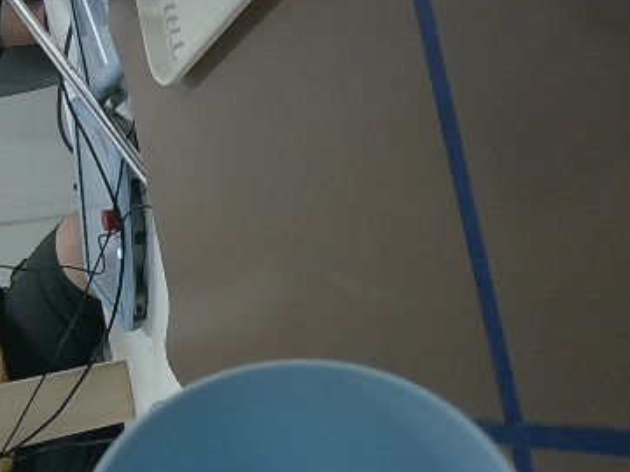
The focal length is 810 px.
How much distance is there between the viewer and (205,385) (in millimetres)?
201

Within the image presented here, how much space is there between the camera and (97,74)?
1030mm

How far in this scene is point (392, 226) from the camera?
0.376m

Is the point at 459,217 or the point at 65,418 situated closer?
the point at 459,217

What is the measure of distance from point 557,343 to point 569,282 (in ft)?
0.079

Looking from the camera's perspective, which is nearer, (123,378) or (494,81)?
(494,81)

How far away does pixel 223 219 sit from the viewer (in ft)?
1.798

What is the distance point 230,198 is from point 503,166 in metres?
0.258

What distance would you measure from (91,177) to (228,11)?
2.341 ft

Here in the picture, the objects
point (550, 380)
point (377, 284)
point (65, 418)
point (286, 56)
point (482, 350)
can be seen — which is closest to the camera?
point (550, 380)

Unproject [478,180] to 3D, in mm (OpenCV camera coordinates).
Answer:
(63, -21, 320)

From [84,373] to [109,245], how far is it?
0.608 feet

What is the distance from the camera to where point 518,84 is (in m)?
0.295

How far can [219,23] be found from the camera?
477mm

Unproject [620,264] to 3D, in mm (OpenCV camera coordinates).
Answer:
(97, 9, 268)

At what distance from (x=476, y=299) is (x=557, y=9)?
0.378 ft

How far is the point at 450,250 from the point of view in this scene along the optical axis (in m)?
0.341

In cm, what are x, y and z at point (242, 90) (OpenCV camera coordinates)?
(-4.4, -8.8, 49.3)

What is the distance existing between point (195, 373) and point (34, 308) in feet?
3.021

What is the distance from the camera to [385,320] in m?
0.391

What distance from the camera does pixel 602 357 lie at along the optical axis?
0.279 metres

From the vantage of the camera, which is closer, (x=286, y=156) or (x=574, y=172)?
(x=574, y=172)

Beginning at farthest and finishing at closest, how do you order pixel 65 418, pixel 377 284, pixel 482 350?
1. pixel 65 418
2. pixel 377 284
3. pixel 482 350
